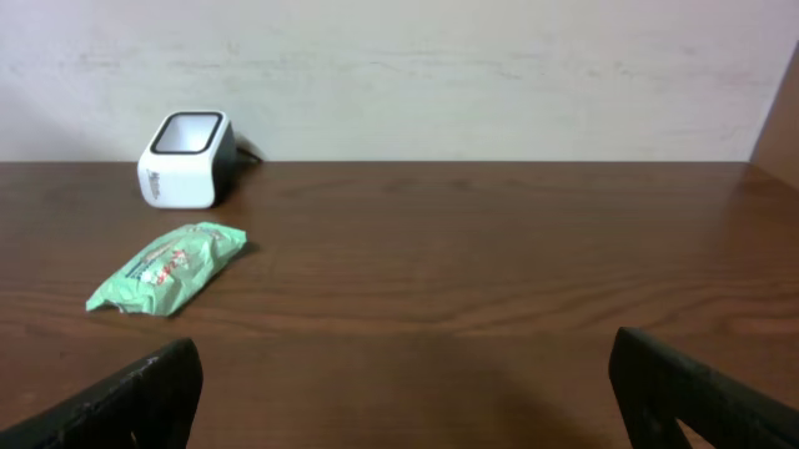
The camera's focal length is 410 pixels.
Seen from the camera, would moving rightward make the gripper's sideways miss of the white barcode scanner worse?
yes
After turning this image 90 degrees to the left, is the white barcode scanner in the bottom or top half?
bottom
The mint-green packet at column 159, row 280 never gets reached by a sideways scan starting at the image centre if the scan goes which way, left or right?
right
